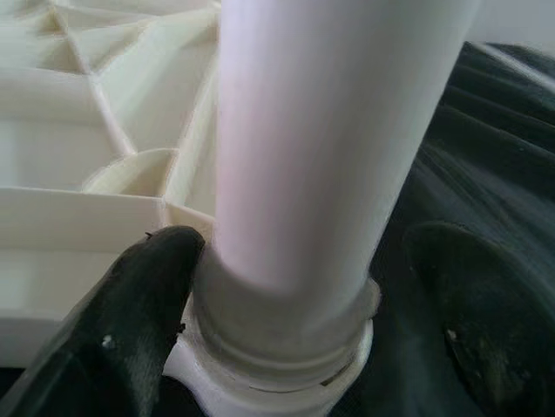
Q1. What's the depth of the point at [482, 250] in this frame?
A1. 7.5 cm

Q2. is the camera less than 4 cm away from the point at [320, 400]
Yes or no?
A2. no

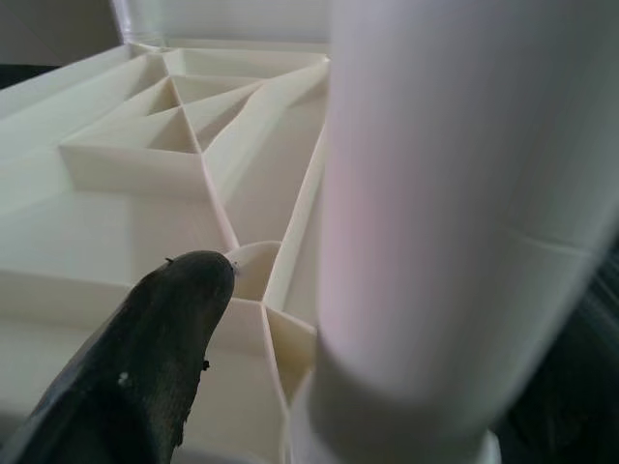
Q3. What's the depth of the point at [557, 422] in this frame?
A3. 5.7 cm

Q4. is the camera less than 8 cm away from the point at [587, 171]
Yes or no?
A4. yes

